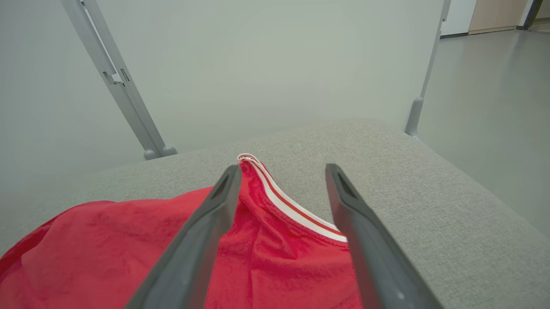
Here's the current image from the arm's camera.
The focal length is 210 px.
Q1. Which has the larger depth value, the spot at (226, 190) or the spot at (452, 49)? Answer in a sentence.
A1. The spot at (452, 49) is deeper.

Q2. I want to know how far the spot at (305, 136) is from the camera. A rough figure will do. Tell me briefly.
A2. 434 mm from the camera.

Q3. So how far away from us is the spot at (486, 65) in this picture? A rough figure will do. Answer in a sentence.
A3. The spot at (486, 65) sits about 2444 mm away.

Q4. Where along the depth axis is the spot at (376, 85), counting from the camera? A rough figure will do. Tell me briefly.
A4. Maybe 748 mm.

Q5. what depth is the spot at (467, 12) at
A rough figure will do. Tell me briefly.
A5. 3158 mm.

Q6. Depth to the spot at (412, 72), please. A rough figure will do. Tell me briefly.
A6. Close to 747 mm.

